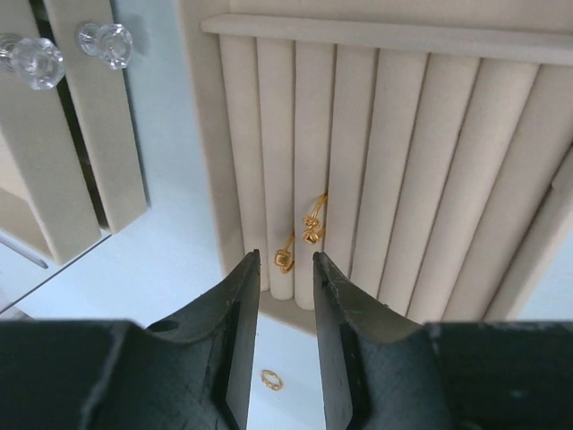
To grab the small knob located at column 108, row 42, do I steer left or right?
Left
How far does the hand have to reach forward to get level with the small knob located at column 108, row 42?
7.1 cm
